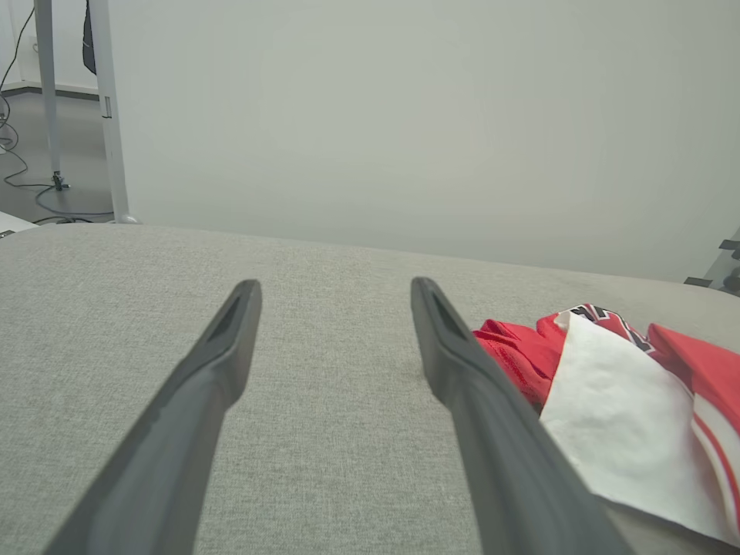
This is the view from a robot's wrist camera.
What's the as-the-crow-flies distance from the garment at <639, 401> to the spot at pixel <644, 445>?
Approx. 1.0 inches.
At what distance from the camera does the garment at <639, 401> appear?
Approx. 10.1 inches.
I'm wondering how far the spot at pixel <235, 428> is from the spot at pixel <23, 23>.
Approx. 113.1 inches.
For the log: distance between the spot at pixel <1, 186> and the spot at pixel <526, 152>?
Approx. 59.1 inches.
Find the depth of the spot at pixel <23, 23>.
Approx. 69.6 inches.
